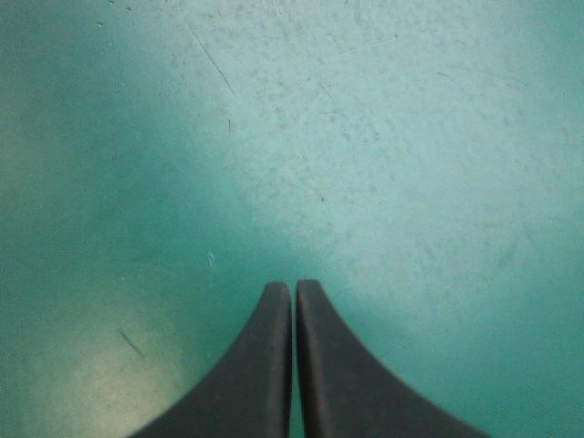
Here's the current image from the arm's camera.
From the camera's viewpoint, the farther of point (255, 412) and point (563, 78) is point (563, 78).
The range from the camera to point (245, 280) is 22 cm.
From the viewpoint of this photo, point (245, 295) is 22 cm away.
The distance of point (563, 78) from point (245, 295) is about 19 cm.
